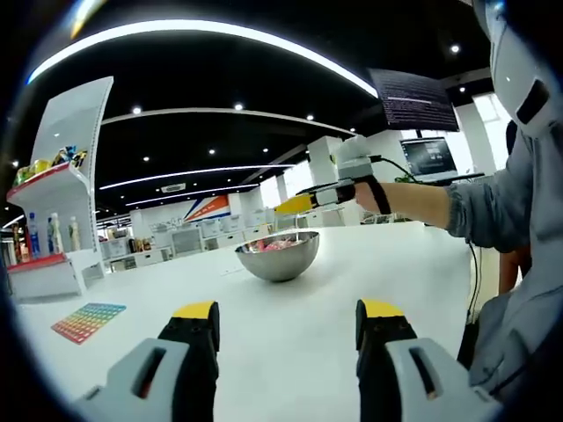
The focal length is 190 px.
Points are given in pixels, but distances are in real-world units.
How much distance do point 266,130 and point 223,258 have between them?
3830 mm

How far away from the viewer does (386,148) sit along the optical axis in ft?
14.240

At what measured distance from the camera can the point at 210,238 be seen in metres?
2.310

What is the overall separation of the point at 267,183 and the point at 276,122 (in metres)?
2.665

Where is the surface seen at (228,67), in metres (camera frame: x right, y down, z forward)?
(-0.815, -2.011, 1.841)

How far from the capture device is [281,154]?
18.585 feet

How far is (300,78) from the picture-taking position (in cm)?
242.7

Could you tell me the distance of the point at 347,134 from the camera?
4692mm

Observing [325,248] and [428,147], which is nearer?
[325,248]

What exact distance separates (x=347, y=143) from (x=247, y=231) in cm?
244.5

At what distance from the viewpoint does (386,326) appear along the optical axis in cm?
6.8

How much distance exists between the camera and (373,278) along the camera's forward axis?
313 millimetres

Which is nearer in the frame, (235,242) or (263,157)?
(235,242)

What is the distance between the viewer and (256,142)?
4.524 m

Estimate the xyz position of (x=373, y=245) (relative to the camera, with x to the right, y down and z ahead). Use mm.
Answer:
(260, 95, 519)

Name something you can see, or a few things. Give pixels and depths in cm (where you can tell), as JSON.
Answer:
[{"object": "steel bowl", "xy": [277, 256], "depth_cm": 33.9}, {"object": "tabletop", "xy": [290, 352], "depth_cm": 17.0}, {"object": "rainbow-coloured mat", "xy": [86, 321]}]

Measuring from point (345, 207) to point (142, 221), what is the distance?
692.0 cm

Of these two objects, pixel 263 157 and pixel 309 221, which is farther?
pixel 263 157
